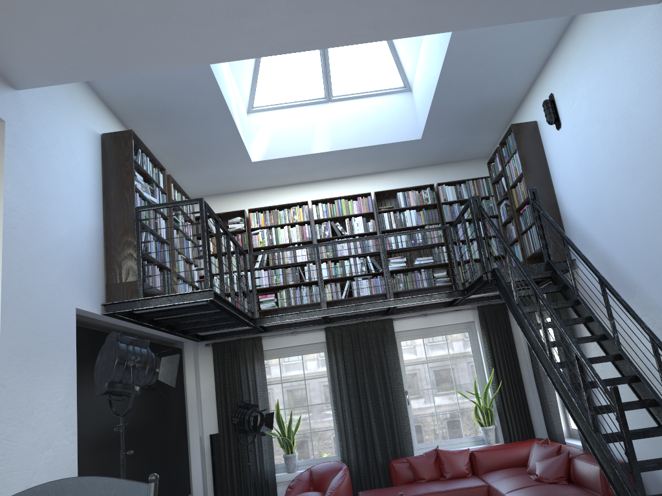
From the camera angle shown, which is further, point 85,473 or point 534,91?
point 534,91

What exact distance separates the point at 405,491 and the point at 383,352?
179 centimetres

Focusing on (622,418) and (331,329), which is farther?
(331,329)

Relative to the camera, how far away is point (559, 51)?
222 inches

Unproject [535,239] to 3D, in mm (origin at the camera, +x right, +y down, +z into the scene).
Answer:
(2225, 162, 6230)

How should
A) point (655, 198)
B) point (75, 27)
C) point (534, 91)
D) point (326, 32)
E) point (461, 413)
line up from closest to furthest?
point (75, 27) < point (326, 32) < point (655, 198) < point (534, 91) < point (461, 413)

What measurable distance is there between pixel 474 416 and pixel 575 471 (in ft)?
6.36

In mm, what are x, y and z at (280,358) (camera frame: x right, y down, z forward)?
(-693, 1853, 7929)

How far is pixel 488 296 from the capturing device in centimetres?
785

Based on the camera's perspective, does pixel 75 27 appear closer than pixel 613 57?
Yes

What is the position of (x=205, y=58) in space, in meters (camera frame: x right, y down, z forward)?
(-0.85, -1.13, 3.90)

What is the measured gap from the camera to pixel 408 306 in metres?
7.82

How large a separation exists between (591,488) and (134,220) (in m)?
4.87

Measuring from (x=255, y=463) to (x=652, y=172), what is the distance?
5682 millimetres

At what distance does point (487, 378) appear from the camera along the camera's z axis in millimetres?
7669

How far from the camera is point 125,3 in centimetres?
327

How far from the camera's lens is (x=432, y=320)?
25.8ft

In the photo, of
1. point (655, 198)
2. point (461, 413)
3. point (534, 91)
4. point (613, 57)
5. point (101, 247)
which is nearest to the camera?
point (655, 198)

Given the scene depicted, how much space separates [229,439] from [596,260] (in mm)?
4944

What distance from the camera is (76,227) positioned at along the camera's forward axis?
459 centimetres

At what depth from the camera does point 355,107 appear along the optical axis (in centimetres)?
762

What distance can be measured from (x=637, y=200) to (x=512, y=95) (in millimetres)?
2422

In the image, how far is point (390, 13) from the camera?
3.69 m
